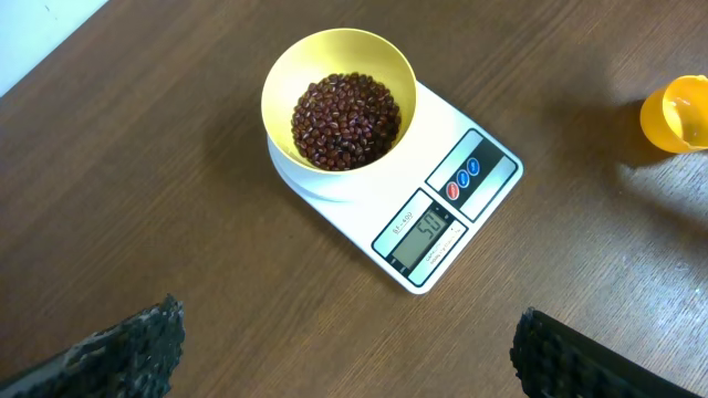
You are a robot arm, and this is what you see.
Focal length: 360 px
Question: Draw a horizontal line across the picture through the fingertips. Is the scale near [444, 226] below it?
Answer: No.

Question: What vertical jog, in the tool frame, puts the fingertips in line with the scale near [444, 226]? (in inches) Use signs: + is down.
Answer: 3.3

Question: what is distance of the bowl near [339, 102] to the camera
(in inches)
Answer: 12.3

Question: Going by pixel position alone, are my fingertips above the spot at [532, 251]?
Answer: No.

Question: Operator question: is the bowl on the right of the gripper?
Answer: No.

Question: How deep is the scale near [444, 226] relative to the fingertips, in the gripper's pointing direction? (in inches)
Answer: 7.8

